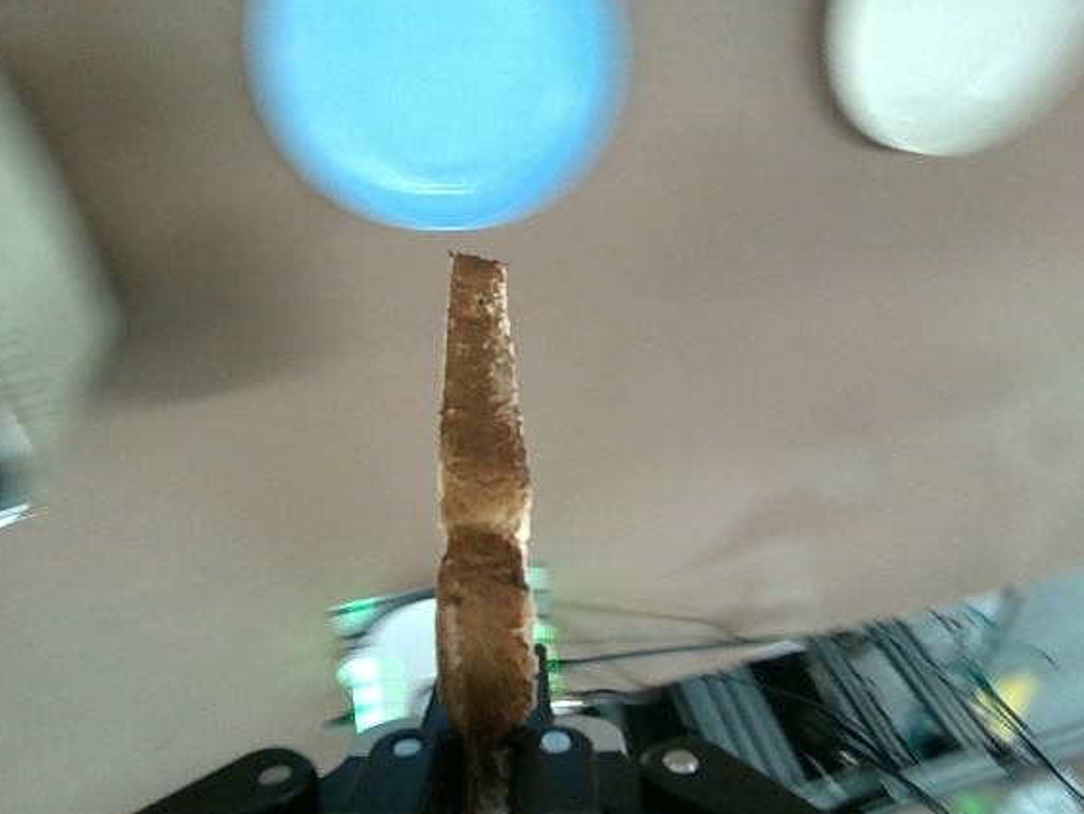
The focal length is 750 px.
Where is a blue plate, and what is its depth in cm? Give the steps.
Pixel: (438, 79)
Edge pixels: (252, 83), (626, 83)
Apparent span = 626 - 252 = 374 px
Actual span: about 23.0 cm
Depth = focal length * actual span / apparent span = 750 * 23.0 / 374 = 46.1 cm
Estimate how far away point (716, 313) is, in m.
0.61
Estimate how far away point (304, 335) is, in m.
0.53
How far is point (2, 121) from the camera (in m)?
0.41
